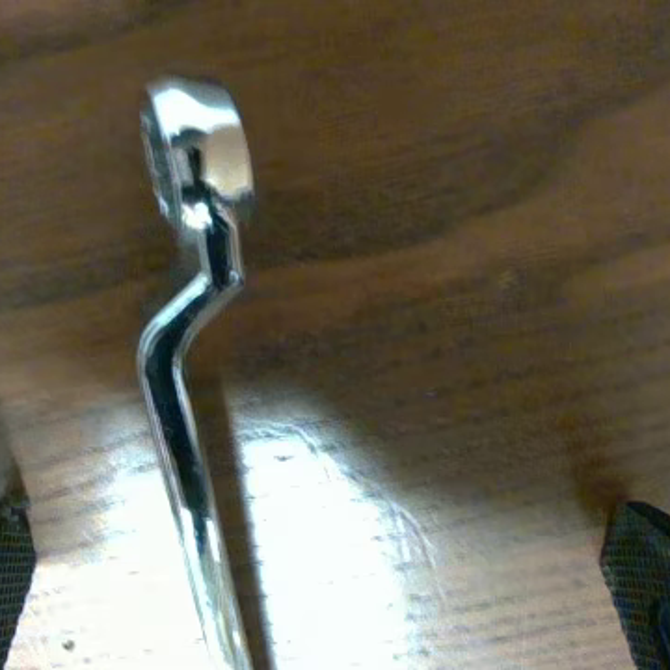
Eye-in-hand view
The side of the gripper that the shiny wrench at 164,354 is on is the left.
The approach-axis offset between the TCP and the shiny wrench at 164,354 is 0.2in.
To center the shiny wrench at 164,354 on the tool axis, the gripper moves 0.8in left and 1.3in up.
